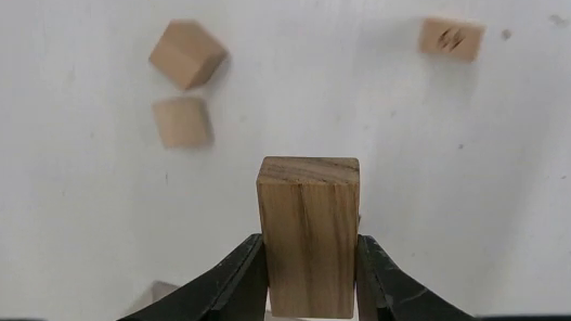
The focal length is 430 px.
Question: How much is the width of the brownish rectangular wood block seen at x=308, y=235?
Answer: About 0.029 m.

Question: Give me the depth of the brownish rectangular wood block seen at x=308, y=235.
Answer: Maybe 0.131 m.

